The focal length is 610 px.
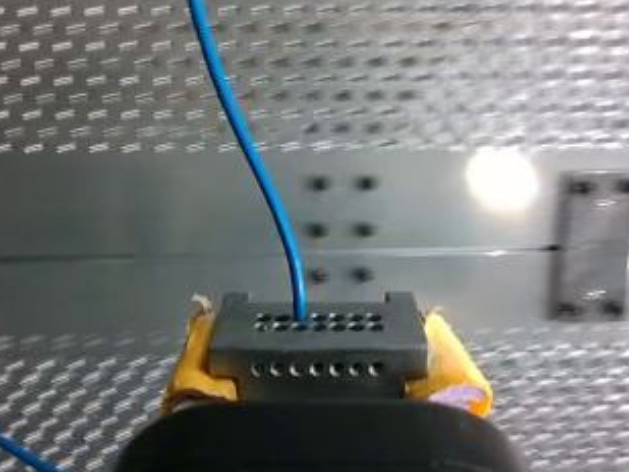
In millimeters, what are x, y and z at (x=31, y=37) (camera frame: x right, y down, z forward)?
(-170, -119, 372)

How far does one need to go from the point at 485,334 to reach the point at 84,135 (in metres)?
0.29

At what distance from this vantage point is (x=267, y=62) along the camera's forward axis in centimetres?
38.1

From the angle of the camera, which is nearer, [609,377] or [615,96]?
[615,96]

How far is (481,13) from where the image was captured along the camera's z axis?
0.38 m

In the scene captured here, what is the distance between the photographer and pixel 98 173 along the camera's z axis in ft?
1.27

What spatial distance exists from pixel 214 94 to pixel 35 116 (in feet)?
0.36

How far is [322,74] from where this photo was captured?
0.38m

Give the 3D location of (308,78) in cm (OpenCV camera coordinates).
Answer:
(-0.4, -9.8, 38.4)

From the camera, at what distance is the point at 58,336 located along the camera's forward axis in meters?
0.40

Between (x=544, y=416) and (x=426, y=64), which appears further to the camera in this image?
(x=544, y=416)

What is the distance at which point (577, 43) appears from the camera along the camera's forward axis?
1.276ft

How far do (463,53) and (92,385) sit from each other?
32.2cm

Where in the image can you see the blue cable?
[255,165]

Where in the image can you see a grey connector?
[318, 328]

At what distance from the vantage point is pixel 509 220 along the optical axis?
1.327 ft

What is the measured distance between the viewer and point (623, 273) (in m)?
0.41

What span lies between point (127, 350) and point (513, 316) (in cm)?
26.0
